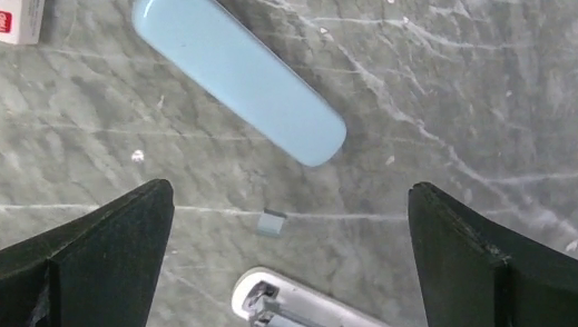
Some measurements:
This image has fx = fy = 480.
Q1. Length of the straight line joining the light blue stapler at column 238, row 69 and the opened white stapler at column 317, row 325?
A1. approximately 14.8 centimeters

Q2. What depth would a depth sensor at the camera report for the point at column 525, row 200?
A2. approximately 28.4 centimeters

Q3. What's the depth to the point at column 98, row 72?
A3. approximately 22.5 centimeters

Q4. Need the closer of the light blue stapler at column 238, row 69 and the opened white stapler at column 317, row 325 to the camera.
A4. the light blue stapler

